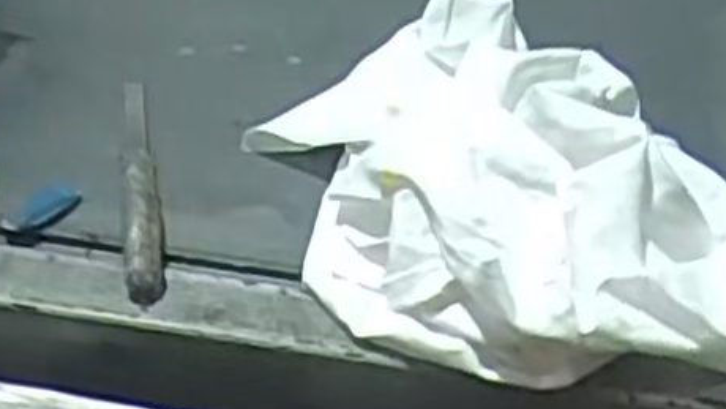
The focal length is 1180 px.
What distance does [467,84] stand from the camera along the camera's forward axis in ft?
1.97

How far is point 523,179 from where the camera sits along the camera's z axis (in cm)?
51.9

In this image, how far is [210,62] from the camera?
72.8cm

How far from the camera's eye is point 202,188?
1.987 ft

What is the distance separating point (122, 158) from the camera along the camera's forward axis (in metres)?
0.60

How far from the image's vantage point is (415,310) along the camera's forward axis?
499 millimetres

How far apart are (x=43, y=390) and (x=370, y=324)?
14.3cm

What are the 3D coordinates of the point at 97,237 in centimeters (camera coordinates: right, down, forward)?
(-12.7, 1.6, 55.8)

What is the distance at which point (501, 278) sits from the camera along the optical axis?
473mm

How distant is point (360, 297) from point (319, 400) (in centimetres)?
4.8

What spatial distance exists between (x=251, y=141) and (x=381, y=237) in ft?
0.42

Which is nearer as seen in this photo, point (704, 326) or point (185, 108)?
point (704, 326)

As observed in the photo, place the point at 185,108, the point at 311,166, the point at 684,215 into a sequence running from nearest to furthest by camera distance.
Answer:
the point at 684,215
the point at 311,166
the point at 185,108

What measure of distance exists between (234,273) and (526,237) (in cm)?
14.4

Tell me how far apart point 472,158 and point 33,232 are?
21.0 cm

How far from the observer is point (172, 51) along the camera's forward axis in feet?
2.33

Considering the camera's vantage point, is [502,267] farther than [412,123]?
No

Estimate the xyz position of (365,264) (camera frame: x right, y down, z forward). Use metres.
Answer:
(0.001, 0.027, 0.530)

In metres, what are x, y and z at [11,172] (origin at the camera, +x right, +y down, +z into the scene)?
(-0.180, -0.016, 0.598)

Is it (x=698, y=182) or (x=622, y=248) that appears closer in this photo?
(x=622, y=248)

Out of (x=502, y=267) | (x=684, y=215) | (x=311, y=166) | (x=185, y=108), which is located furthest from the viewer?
(x=185, y=108)

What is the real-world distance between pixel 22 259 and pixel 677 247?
297 millimetres

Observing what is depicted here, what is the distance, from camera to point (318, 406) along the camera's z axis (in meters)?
0.51
